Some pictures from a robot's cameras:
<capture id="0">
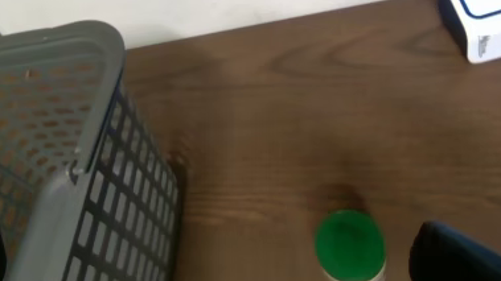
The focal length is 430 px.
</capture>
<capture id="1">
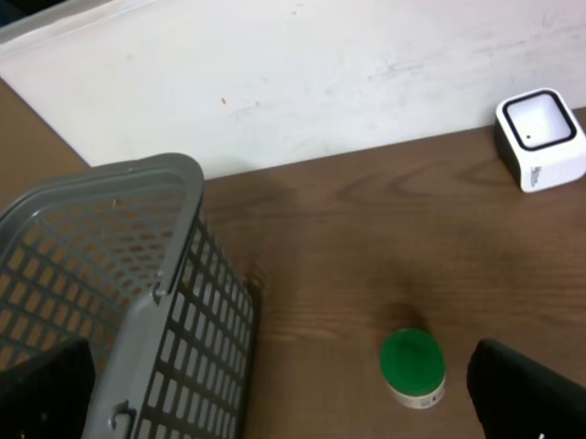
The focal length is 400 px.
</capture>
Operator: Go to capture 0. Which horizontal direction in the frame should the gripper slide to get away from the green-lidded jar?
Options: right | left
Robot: left
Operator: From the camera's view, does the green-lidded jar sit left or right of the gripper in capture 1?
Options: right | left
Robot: right
